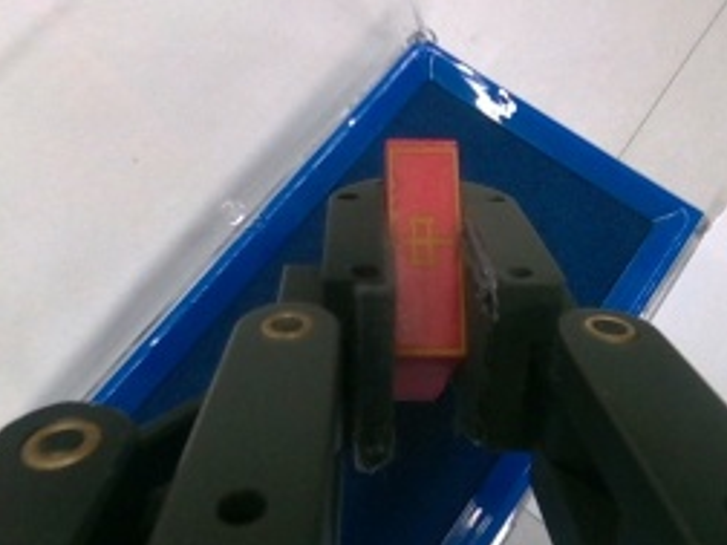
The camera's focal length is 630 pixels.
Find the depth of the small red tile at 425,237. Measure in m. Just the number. 0.102
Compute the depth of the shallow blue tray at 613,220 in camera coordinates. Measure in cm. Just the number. 14.7
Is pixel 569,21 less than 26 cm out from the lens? yes
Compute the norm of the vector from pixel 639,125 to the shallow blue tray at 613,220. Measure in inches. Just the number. 1.7
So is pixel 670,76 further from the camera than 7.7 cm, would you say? yes
